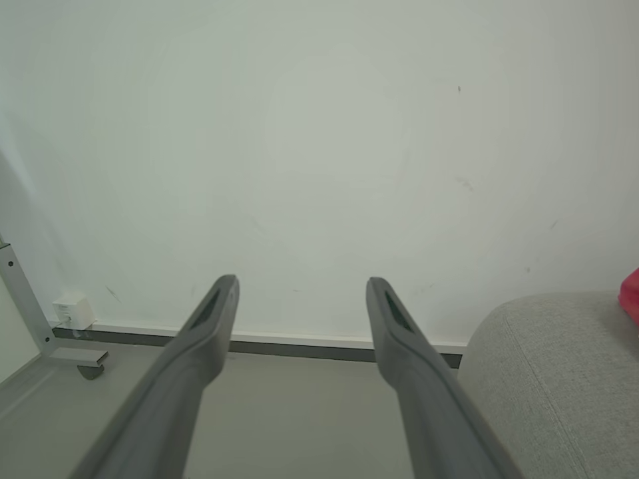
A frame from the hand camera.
**Find the depth of the point at column 400, row 173. Measure in cm.**
Approx. 63.1 cm.

**Work out whether the point at column 604, row 85 or the point at column 149, row 93 is the more distant one.**
The point at column 149, row 93.

**How far from the point at column 506, row 36 is the point at column 371, row 124? Measure in cm.**
Approx. 23.7 cm.

**If I'm looking through this camera, how far away is the point at column 371, row 124? Measure in cm.**
Approx. 61.0 cm.

**What depth does the camera see the point at column 287, row 180 at? Measure in cm.**
Approx. 67.7 cm.

